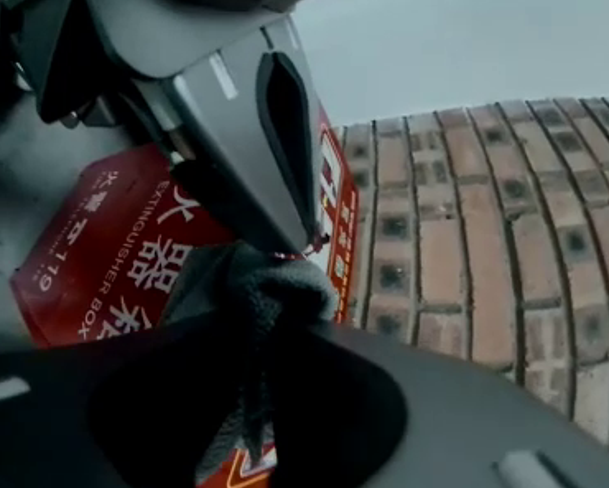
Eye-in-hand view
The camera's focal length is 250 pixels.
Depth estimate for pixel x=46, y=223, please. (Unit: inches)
14.7in
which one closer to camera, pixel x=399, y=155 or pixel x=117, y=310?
Pixel x=117, y=310
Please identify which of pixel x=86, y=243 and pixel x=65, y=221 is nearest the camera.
Pixel x=86, y=243
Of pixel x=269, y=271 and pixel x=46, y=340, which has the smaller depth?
Pixel x=269, y=271
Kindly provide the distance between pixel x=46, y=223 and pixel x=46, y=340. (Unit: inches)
14.4in
